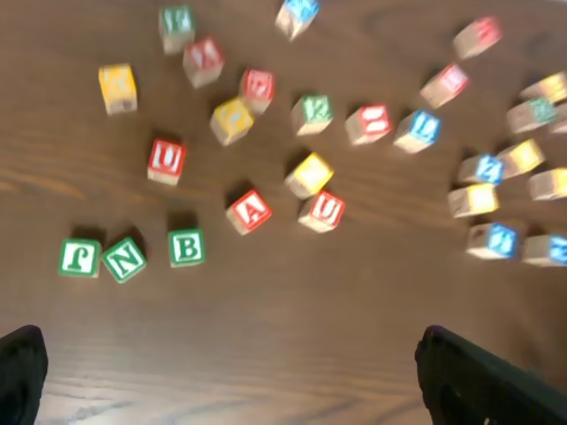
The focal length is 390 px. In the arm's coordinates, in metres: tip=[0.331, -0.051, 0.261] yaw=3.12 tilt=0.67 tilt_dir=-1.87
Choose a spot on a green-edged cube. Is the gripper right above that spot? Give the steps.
Green-edged cube: pixel (124, 260)
Spot straight below the gripper: (162, 299)
Gap right in the image ~ -0.036 m
Gap up in the image ~ 0.034 m
Image right, in the arm's axes = (cos(yaw), sin(yaw)) = (cos(3.12), sin(3.12)) = (-1.000, 0.022)
Image up, in the arm's axes = (-sin(yaw), cos(yaw)) = (-0.022, -1.000)
Move = gap right * image right + gap up * image up = -0.036 * (-1.000, 0.022) + 0.034 * (-0.022, -1.000) = (0.035, -0.035) m
Goal = tip + move = (0.331, -0.051) + (0.035, -0.035) = (0.366, -0.086) m
Distance to move = sqrt(0.035**2 + (-0.035)**2) = 0.049 m
Lined up (within 0.02 m)? 0.049 >= 0.02, so no
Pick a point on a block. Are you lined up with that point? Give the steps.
Block: pixel (116, 77)
Spot straight below the gripper: (162, 299)
Gap right in the image ~ -0.053 m
Gap up in the image ~ 0.202 m
Image right, in the arm's axes = (cos(yaw), sin(yaw)) = (cos(3.12), sin(3.12)) = (-1.000, 0.022)
Image up, in the arm's axes = (-sin(yaw), cos(yaw)) = (-0.022, -1.000)
Move = gap right * image right + gap up * image up = -0.053 * (-1.000, 0.022) + 0.202 * (-0.022, -1.000) = (0.049, -0.203) m
Goal = tip + move = (0.331, -0.051) + (0.049, -0.203) = (0.380, -0.254) m
Distance to move = sqrt(0.049**2 + (-0.203)**2) = 0.209 m
Lined up (within 0.02 m)? 0.209 >= 0.02, so no
